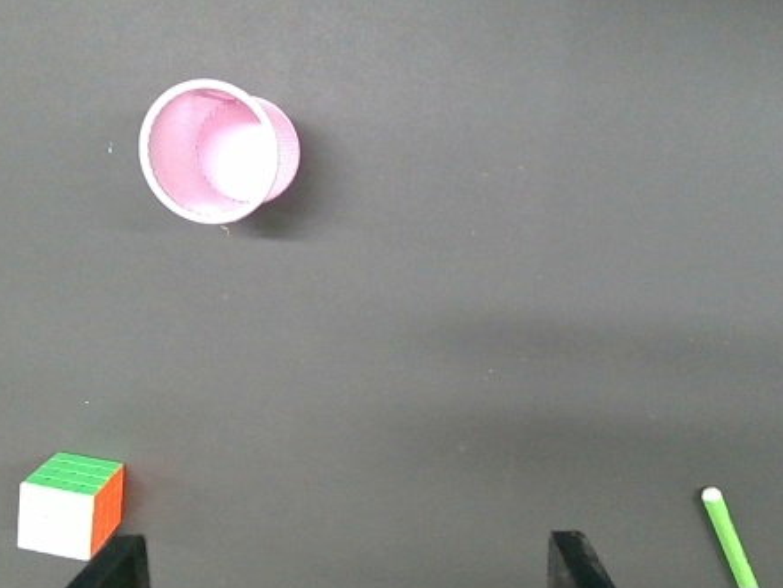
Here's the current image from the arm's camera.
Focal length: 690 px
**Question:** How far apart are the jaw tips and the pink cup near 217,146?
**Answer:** 0.427m.

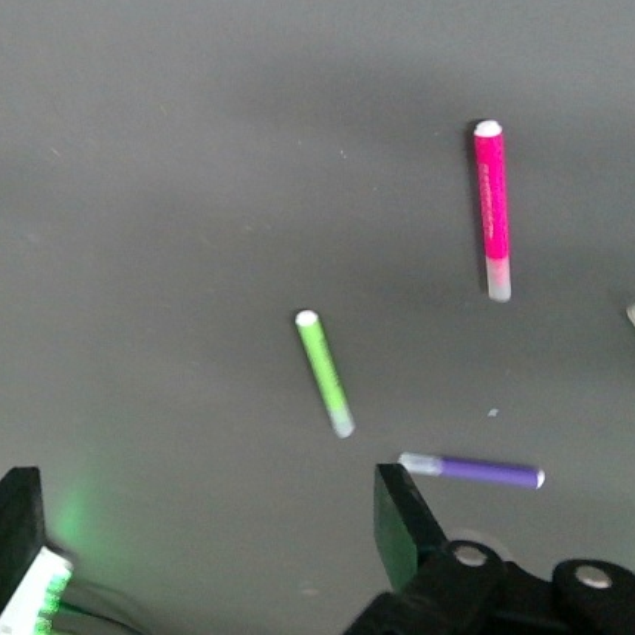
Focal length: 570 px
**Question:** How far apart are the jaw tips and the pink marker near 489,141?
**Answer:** 0.291m.

